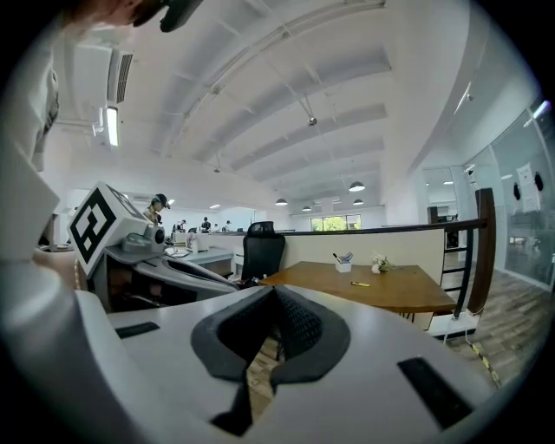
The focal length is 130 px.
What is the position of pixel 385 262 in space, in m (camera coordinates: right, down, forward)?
(0.697, 0.272, 0.678)

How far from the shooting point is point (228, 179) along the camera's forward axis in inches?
192.94

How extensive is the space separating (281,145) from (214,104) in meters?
2.293

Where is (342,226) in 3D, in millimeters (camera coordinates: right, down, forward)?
(3232, 339, 6092)

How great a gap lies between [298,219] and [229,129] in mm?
4972

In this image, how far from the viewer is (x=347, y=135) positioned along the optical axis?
3199mm

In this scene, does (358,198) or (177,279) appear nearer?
(177,279)

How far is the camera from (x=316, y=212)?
21.579ft

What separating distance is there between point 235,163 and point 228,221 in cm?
236.2

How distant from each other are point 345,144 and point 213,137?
3.939m

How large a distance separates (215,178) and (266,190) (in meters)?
2.518

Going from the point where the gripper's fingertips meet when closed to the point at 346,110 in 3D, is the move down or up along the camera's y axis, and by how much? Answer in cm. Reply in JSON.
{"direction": "up", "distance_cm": 271.0}

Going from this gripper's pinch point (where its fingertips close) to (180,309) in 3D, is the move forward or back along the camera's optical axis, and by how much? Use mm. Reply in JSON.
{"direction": "back", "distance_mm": 51}

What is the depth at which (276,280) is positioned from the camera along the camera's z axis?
794mm

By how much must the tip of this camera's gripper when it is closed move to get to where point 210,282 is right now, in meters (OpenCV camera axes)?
(-0.057, 0.008, 0.006)

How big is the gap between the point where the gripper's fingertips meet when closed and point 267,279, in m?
0.779

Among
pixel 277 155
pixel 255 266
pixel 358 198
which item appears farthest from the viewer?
pixel 358 198

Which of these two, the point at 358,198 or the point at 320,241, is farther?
the point at 358,198

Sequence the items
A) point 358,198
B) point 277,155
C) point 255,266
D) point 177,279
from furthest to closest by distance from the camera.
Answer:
point 358,198, point 277,155, point 255,266, point 177,279

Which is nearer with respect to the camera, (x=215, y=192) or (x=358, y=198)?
(x=215, y=192)

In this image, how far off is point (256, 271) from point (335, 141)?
13.802 ft

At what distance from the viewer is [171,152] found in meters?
2.994

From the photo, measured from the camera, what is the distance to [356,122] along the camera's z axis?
2.651 meters

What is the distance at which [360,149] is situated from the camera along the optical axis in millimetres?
3693

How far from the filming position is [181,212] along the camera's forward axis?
4.185 metres

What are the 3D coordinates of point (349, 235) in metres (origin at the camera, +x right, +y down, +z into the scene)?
(0.622, 0.132, 1.029)

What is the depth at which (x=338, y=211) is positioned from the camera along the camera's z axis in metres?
6.321
